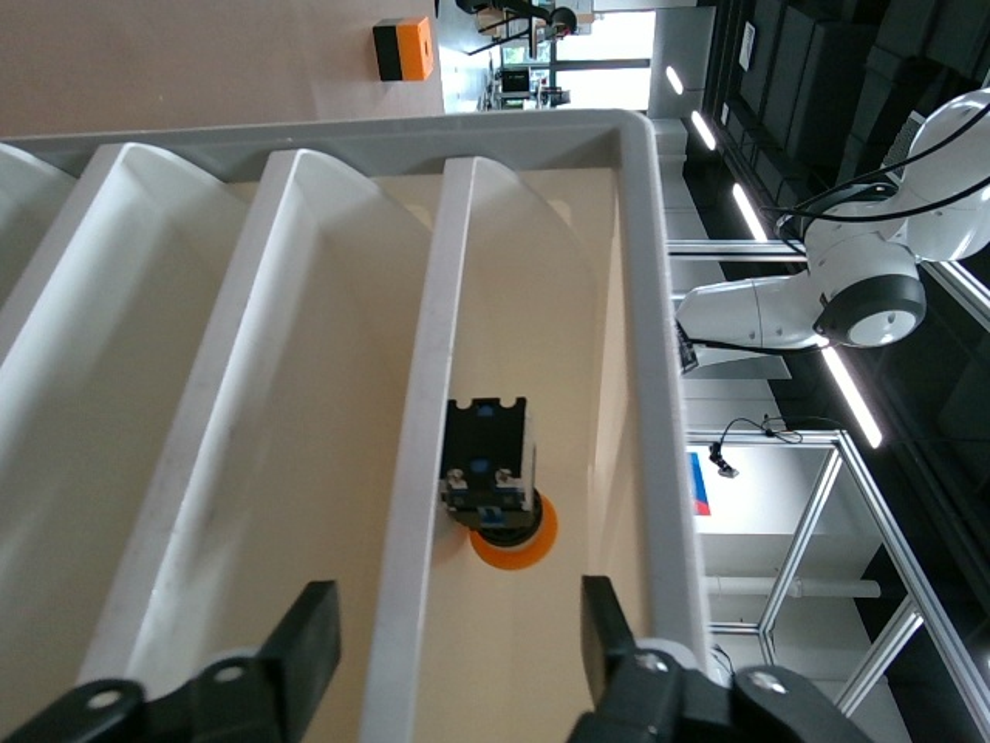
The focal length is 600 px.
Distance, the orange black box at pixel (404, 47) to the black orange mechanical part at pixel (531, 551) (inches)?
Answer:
Approx. 30.5 inches
